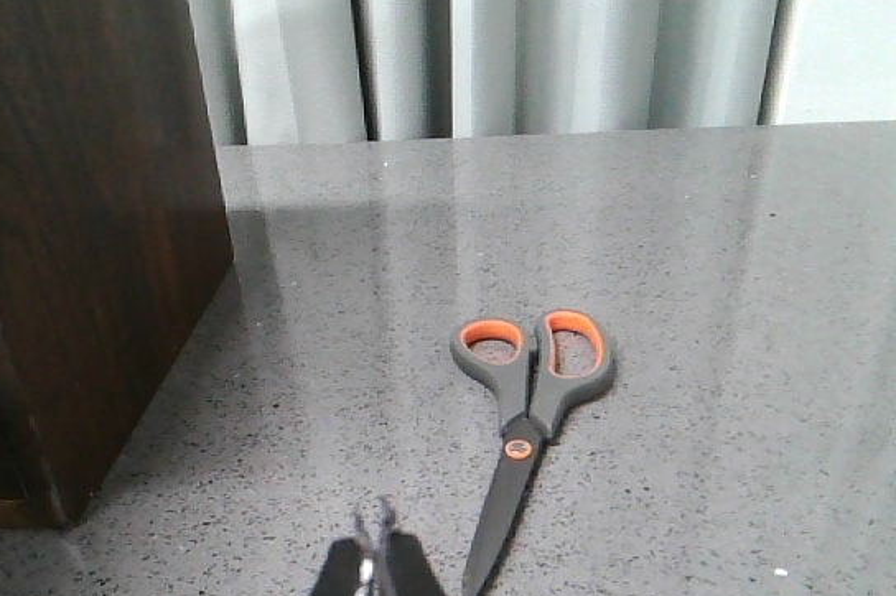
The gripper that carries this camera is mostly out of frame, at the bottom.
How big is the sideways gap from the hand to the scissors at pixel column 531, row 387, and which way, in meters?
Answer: right: 0.075m
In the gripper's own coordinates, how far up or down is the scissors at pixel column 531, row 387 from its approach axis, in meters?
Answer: down: 0.066m
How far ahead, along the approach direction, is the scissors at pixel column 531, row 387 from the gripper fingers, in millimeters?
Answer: 247mm
